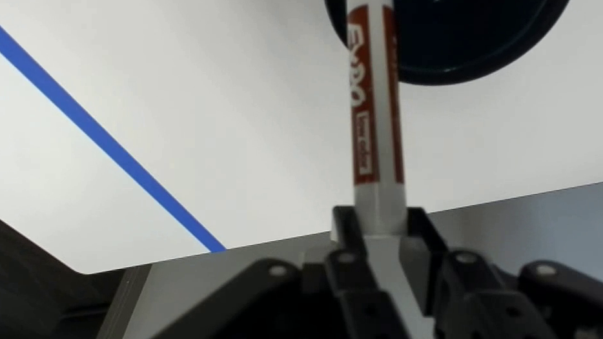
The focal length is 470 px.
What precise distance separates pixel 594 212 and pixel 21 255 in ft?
7.00

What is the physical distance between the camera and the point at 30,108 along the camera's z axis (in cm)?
42.9

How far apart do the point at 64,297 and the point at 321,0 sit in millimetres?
2422

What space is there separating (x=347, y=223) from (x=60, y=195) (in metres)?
0.47

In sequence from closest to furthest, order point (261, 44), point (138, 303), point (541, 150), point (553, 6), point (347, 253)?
point (347, 253), point (553, 6), point (261, 44), point (541, 150), point (138, 303)

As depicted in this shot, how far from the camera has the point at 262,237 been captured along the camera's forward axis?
0.52 m

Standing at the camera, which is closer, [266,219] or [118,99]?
[118,99]

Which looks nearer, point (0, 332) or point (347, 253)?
point (347, 253)

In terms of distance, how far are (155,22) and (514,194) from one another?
1.070 feet

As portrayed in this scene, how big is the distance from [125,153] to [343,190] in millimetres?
212

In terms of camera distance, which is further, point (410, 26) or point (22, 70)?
point (22, 70)

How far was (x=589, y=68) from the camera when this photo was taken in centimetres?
31.9

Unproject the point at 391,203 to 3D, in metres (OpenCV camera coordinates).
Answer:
(0.029, 0.011, 0.155)

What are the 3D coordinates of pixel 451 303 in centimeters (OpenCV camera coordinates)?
(3.7, 3.4, 11.8)

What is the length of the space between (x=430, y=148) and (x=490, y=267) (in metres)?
0.28

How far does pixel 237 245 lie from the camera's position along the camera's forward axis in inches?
21.48

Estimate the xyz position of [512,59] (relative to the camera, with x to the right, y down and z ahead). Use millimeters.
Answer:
(107, -56, 247)

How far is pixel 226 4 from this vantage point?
32.5 centimetres

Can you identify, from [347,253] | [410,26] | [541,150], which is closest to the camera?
[347,253]

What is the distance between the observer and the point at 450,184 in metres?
0.42

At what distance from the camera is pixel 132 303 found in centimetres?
155.1

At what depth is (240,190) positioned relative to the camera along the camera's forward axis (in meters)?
0.47

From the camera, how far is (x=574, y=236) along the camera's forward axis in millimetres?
1019
